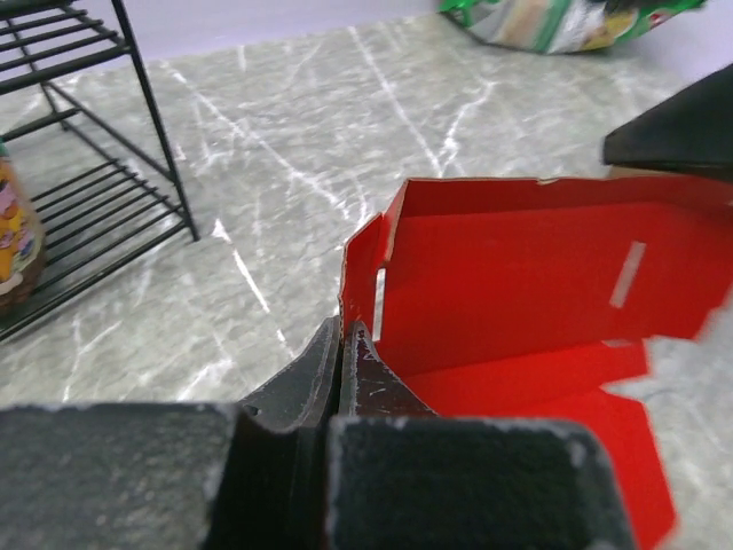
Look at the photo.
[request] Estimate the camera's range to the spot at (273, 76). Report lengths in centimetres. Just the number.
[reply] 48.8
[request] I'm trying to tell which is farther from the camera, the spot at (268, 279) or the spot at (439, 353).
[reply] spot at (268, 279)
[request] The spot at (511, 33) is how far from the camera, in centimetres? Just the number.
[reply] 54.9
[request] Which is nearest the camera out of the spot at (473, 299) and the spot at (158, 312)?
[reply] spot at (473, 299)
